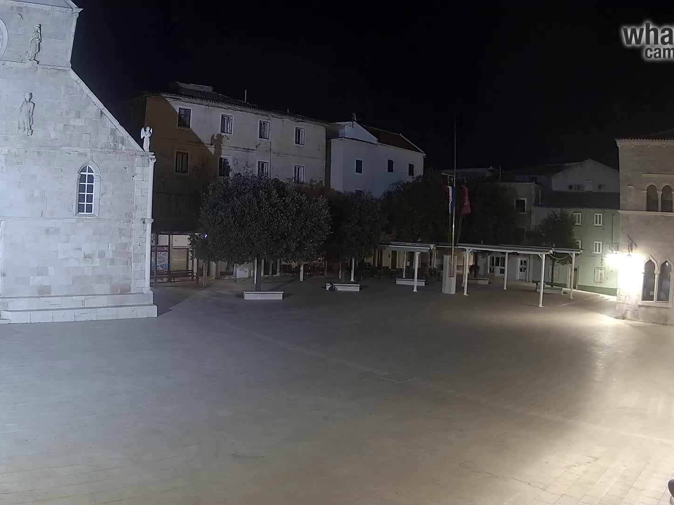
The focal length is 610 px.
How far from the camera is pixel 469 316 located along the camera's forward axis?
25636mm

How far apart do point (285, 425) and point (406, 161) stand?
141ft

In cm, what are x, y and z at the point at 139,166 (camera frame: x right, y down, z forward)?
(-729, -318, 2209)

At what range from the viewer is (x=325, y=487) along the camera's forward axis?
818 centimetres

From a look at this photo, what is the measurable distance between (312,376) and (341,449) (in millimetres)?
4845

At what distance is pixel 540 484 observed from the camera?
8.78 meters

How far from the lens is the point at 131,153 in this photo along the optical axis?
21938 mm

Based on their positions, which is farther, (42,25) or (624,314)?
(624,314)

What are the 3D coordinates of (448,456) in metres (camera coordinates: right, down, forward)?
(1.74, 3.19, 9.69)

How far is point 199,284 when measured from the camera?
33.2 m

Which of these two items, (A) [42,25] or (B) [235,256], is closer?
(A) [42,25]

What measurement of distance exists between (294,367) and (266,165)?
27168mm

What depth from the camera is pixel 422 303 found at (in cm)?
2910

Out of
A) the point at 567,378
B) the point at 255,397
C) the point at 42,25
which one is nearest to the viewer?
the point at 255,397

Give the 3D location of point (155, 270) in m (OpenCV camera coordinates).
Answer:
(-9.74, 0.99, 32.16)

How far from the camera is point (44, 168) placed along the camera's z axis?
20.3 m

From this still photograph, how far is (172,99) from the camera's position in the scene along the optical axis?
35.9 meters

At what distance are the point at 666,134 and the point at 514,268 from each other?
2553 cm

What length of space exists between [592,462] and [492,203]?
4002cm

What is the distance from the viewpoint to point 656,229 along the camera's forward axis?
84.4ft

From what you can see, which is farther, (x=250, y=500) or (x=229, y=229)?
(x=229, y=229)

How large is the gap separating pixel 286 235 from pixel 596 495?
69.0ft

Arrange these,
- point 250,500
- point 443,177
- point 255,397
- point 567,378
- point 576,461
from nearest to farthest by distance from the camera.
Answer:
point 250,500, point 576,461, point 255,397, point 567,378, point 443,177
